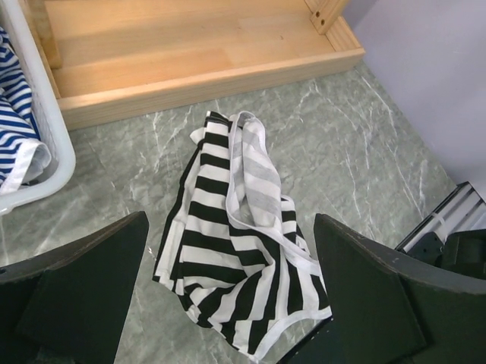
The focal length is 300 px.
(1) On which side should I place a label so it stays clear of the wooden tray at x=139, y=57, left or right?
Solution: right
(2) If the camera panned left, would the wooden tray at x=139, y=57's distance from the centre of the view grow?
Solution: no
